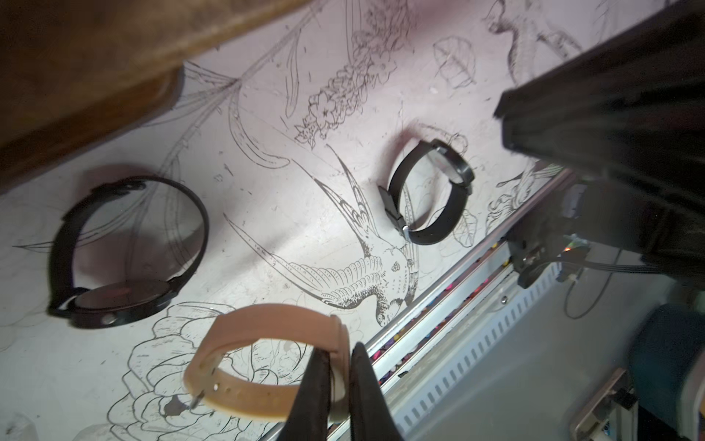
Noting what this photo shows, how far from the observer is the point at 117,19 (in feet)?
0.20

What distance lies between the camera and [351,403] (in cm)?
7.2

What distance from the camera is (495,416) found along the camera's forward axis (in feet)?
1.08

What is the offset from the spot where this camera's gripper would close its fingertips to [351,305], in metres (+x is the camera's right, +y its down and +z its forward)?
(0.009, 0.019, 0.112)

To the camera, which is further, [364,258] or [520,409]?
[520,409]

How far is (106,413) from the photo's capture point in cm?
15.4

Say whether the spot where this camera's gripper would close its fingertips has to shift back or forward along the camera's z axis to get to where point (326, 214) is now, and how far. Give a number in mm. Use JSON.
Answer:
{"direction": "forward", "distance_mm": 85}

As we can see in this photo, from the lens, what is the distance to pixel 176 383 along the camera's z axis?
16.6 cm

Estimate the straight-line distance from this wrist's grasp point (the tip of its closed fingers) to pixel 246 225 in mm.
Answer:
100

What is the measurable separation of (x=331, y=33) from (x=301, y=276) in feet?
0.50

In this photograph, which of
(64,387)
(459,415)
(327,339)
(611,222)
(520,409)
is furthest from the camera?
(520,409)

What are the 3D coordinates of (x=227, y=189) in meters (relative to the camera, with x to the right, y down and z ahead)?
(-0.070, -0.015, 0.151)

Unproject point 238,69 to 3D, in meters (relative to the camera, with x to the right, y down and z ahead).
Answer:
(-0.058, -0.078, 0.140)

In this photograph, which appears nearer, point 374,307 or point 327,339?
point 327,339

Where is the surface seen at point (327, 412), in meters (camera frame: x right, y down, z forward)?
(-0.003, 0.046, 0.062)

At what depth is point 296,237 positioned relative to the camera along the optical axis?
0.574 feet

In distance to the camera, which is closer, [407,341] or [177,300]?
[177,300]

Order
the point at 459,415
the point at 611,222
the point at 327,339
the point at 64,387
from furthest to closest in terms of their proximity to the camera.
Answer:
the point at 459,415, the point at 611,222, the point at 64,387, the point at 327,339

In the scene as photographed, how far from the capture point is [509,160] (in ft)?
0.79

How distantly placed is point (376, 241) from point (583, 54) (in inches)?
5.86

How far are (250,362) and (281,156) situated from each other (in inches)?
5.61

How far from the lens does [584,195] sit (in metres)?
0.26

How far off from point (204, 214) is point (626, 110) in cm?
17.2

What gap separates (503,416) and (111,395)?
43.4 centimetres

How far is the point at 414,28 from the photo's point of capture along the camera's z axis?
17.5cm

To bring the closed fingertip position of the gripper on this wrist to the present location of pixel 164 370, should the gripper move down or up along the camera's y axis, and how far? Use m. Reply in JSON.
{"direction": "down", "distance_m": 0.044}

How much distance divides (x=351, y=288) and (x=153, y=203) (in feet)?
0.47
